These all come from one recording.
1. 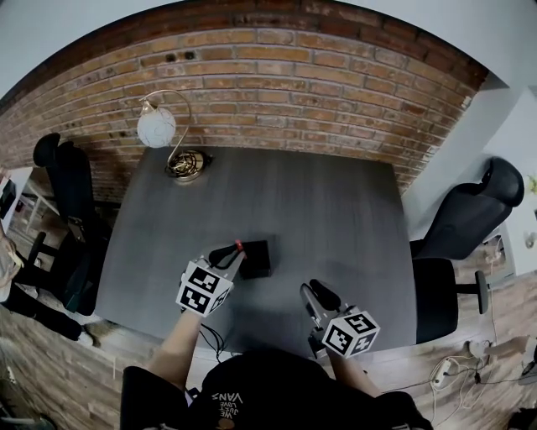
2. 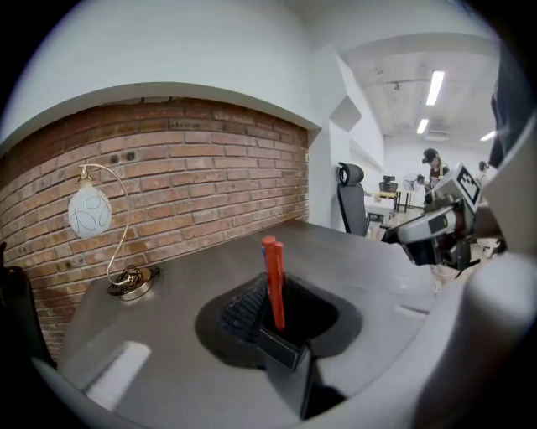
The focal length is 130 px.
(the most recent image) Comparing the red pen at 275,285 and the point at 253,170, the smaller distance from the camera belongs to the red pen at 275,285.
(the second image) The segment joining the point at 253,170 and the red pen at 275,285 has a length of 62.8 cm.
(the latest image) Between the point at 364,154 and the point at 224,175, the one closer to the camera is the point at 224,175.
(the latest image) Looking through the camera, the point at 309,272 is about 37.6 cm away.
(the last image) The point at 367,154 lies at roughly 173.3 cm from the camera.
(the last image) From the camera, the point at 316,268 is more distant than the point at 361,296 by 13.6 cm.
